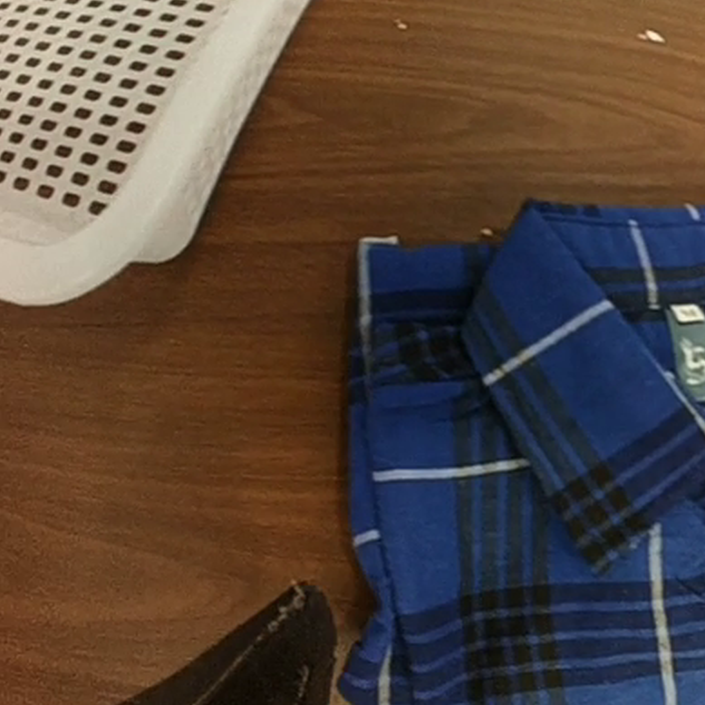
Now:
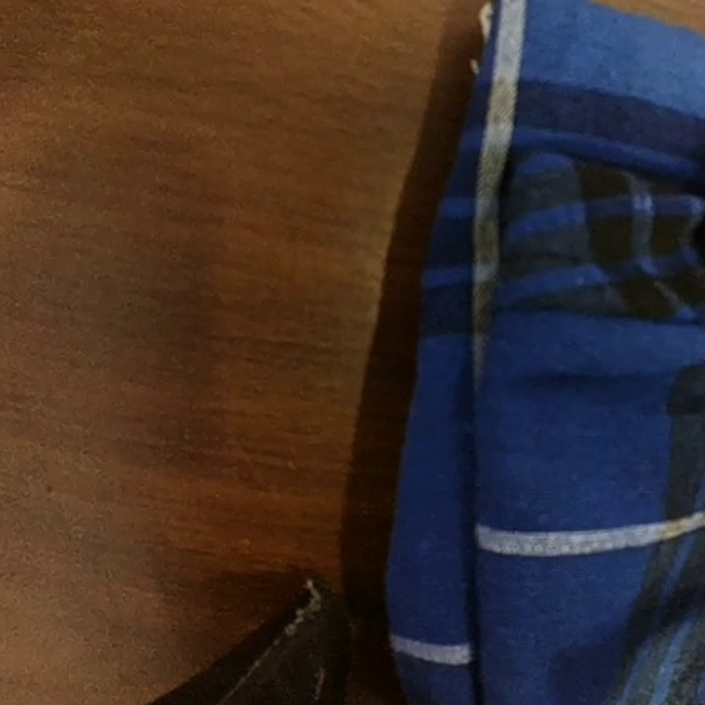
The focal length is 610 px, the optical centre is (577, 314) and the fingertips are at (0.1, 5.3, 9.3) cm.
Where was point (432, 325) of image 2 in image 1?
[352, 401]
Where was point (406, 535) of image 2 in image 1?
[355, 491]
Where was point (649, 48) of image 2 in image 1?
[422, 265]
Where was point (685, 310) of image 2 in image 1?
[445, 375]
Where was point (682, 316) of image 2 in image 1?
[444, 377]
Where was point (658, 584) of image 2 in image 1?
[464, 499]
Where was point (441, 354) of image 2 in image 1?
[356, 411]
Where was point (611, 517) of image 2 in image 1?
[426, 464]
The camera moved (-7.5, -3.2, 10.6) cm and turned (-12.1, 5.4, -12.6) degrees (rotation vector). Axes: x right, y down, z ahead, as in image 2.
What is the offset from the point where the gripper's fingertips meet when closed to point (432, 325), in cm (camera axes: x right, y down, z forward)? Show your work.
Same point in image 1: (352, 401)
Lens distortion: too large to triangulate
Estimated depth ≈ 8.4 cm
Right of the camera = (x - centre x) * depth / focal length = (432 - 577) * 8.4 / 610 = -2.0 cm
Down from the camera = (y - centre y) * depth / focal length = (325 - 314) * 8.4 / 610 = 0.2 cm
Offset = (right, down, depth) - fingertips = (-2.0, 0.2, 8.4) - (0.1, 5.3, 9.3) = (-2.1, -5.1, -0.9) cm
If I closed now, would that point be between the fingertips? no
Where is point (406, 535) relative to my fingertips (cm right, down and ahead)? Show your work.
Same point in image 1: (355, 491)
Lens distortion: significant, but it mostly cancels in the depth
Without the rotation = (355, 491) rotated by (12.1, -5.4, 12.6) degrees = (275, 304)
Parallax in y = 304 - 535 = -231 px
Pixels from centre = 304 - 314 = -10 px
Depth = (focal length * move down - pixels from centre * move ahead) / parallax = (610 * (-3.2) - (-10) * 10.6) / (-231) = (-1952 - (-106)) / (-231) = -1846 / (-231) = 8.0 cm
Right of the camera ≈ -2.4 cm
Down from the camera ≈ 3.1 cm
Offset = (right, down, depth) - fingertips = (-2.4, 3.1, 8.0) - (0.1, 5.3, 9.3) = (-2.5, -2.2, -1.3) cm
If I closed now, would that point be between the fingertips? no
